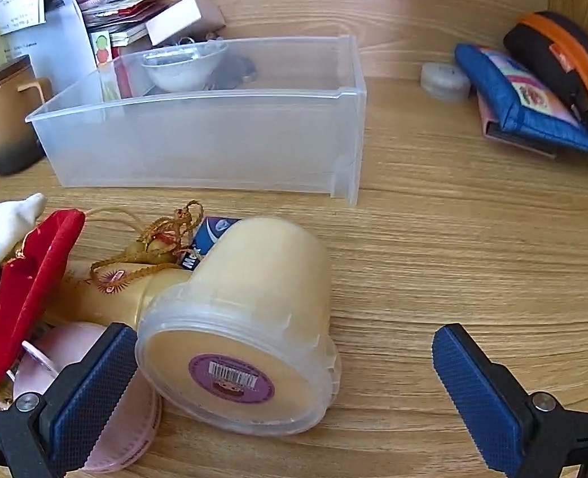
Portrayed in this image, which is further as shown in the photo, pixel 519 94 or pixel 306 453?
pixel 519 94

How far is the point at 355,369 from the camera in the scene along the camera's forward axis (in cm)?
14.3

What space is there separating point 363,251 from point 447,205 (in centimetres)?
7.7

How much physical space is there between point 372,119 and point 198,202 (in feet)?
0.623

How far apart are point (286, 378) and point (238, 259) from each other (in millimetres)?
41

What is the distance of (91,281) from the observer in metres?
0.150

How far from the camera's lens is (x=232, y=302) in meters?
0.092

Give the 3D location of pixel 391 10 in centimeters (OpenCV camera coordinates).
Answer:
(12.1, -27.7, 34.7)

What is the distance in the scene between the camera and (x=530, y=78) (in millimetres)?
253

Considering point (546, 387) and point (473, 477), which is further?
point (546, 387)

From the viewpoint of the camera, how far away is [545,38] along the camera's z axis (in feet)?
0.752

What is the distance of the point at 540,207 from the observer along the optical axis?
0.218 metres

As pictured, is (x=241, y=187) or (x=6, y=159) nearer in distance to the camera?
(x=241, y=187)

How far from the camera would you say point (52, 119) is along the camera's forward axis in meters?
0.203

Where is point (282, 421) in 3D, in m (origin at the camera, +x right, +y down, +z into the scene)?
(-0.004, 0.065, 0.111)

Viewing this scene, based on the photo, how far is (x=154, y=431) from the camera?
0.119m

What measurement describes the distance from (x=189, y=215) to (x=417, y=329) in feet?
0.464

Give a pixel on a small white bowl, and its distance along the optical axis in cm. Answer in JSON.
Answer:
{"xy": [183, 66], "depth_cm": 32.1}
